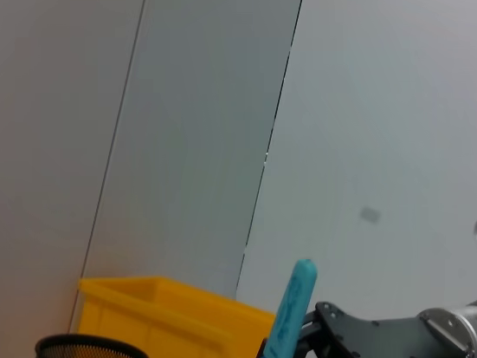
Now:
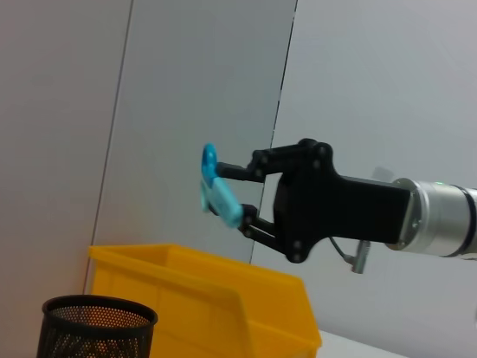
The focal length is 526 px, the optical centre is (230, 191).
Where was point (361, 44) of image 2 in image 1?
[354, 87]
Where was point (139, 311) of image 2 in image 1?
[131, 352]
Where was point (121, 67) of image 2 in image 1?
[123, 102]
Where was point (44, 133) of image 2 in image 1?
[44, 166]
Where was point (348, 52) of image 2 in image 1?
[341, 93]
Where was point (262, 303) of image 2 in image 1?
[249, 343]
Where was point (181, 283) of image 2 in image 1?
[171, 322]
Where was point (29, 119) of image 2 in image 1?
[30, 152]
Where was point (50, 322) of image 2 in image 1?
out of view
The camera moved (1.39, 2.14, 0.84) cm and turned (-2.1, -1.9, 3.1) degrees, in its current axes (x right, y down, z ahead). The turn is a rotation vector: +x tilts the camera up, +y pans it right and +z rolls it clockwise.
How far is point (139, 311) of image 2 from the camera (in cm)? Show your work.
Same point in image 1: (131, 352)
Lens distortion: small
Without the rotation = (131, 352) rotated by (2.1, 1.9, -3.1) degrees = (158, 335)
Parallax in y = 335 - 311 = 24 px
Pixels from centre = 335 - 191 = 144 px
Depth = (focal length * move down - pixels from centre * move ahead) / parallax = (526 * 2.14 - 144 * 0.84) / 24 = (1125.64 - 120.96) / 24 = 1004.68 / 24 = 41.9 cm
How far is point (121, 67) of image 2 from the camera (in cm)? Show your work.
Same point in image 1: (123, 102)
Lens distortion: small
Without the rotation = (123, 102) rotated by (2.1, 1.9, -3.1) degrees = (135, 88)
Parallax in y = 88 - 67 = 21 px
Pixels from centre = 88 - 191 = -103 px
Depth = (focal length * move down - pixels from centre * move ahead) / parallax = (526 * 2.14 - (-103) * 0.84) / 21 = (1125.64 - (-86.52)) / 21 = 1212.16 / 21 = 57.7 cm
